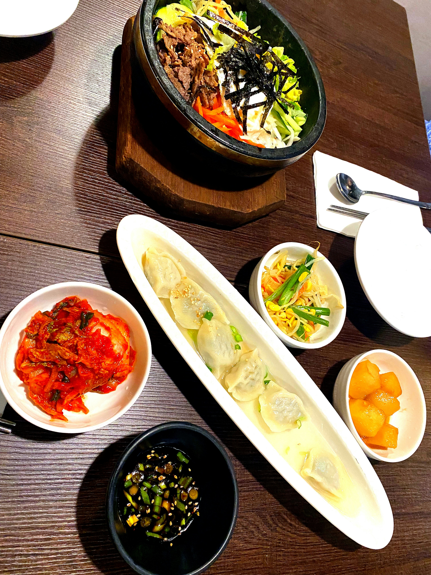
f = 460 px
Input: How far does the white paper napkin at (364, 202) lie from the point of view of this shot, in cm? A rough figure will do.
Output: Roughly 56 centimetres.
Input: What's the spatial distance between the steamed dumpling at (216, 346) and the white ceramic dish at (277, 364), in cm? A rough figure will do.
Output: ~6 centimetres
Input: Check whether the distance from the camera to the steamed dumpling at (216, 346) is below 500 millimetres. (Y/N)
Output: Y
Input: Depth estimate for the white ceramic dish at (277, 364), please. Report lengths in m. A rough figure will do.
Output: Roughly 0.39 metres from the viewpoint.
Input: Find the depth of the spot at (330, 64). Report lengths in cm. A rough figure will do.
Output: Maybe 62 centimetres.
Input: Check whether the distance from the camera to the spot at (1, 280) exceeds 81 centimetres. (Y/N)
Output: N
